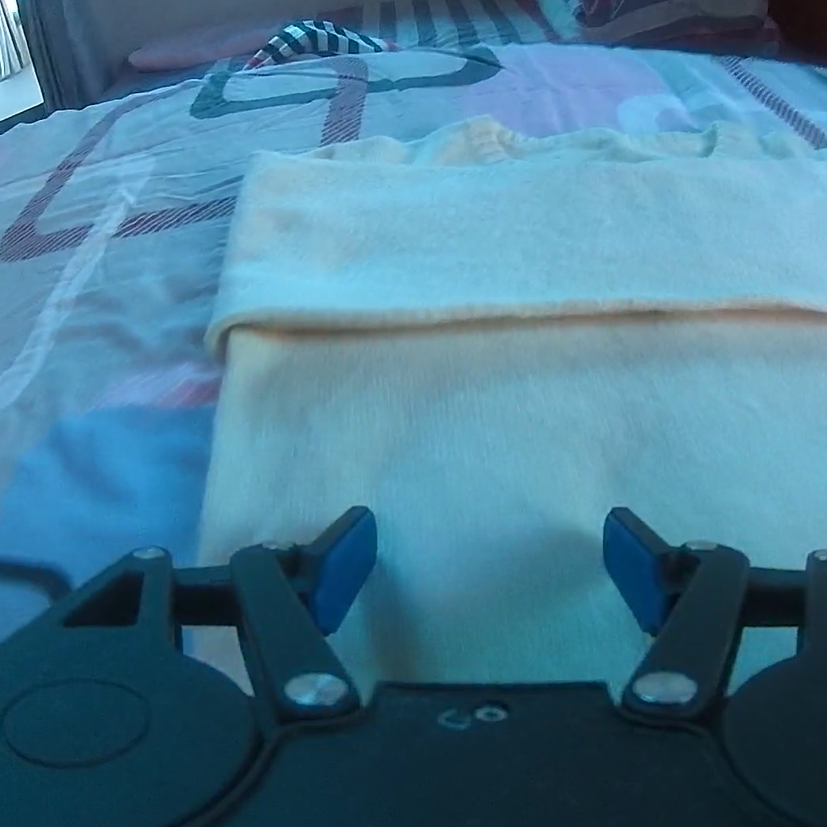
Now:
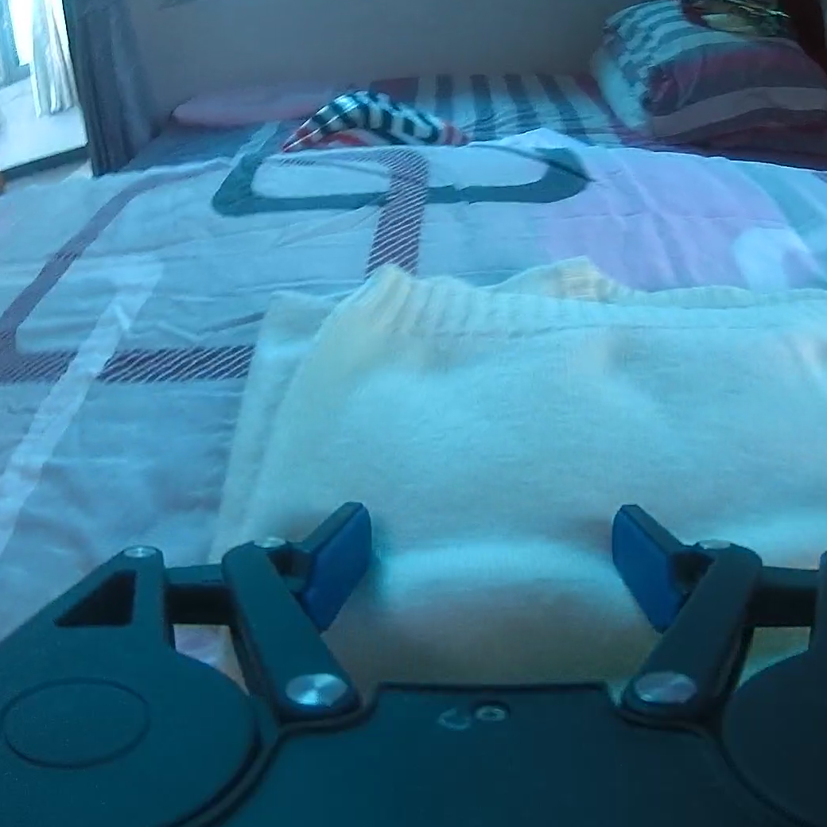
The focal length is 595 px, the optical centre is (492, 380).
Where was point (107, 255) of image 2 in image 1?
[105, 160]
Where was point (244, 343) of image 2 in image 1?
[230, 195]
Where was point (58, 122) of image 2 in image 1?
[8, 87]
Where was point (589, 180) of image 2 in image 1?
[501, 68]
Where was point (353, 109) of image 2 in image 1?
[302, 36]
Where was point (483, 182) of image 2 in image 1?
[413, 75]
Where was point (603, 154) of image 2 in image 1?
[517, 49]
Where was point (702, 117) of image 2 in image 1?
[633, 26]
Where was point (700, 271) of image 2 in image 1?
[586, 123]
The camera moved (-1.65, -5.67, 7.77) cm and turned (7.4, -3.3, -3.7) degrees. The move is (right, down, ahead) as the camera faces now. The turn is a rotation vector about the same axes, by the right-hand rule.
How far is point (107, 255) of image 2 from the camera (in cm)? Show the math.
Match in image 1: (105, 160)
Lens distortion: too large to triangulate
Depth by eye ≈ 30.9 cm
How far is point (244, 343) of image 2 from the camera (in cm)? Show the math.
Match in image 1: (230, 195)
Lens distortion: too large to triangulate
Depth by eye ≈ 24.2 cm
